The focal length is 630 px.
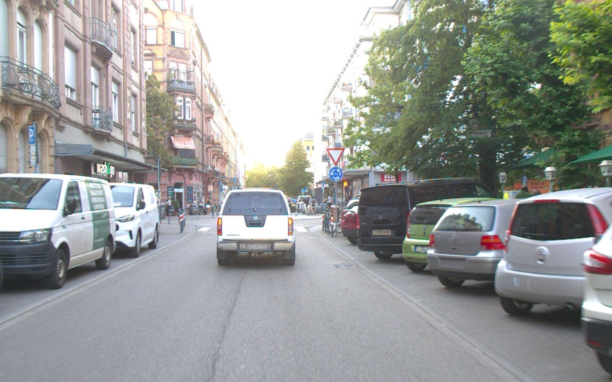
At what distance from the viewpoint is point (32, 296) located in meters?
9.80

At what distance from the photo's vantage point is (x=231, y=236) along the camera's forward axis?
45.4 ft

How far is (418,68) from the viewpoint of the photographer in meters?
25.5

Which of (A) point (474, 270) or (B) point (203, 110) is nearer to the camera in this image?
(A) point (474, 270)

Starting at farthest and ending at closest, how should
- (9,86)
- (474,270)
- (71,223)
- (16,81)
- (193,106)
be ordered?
(193,106), (16,81), (9,86), (71,223), (474,270)

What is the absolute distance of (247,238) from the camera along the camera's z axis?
45.5ft

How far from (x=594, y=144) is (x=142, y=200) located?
45.3 ft

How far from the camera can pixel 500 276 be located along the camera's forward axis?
820cm

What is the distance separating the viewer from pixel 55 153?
22.0m

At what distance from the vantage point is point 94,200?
504 inches

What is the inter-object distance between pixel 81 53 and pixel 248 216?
14.9 metres

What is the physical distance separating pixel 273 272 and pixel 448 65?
48.4 feet

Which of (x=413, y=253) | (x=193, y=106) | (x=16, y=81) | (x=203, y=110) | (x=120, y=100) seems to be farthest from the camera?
(x=203, y=110)

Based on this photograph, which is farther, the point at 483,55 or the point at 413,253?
the point at 483,55

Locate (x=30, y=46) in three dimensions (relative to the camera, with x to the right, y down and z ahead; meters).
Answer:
(-8.83, -4.42, 20.02)

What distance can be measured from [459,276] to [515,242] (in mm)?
2276

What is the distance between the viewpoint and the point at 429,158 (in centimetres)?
2566

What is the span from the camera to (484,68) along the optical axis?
66.8ft

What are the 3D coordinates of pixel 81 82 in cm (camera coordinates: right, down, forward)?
(-906, -417, 2523)

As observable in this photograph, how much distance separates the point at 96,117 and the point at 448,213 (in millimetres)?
21675

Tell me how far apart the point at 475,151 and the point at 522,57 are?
3.87 m

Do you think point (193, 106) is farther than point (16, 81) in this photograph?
Yes

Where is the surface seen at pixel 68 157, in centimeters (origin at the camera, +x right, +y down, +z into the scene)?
(-859, -116, 2257)
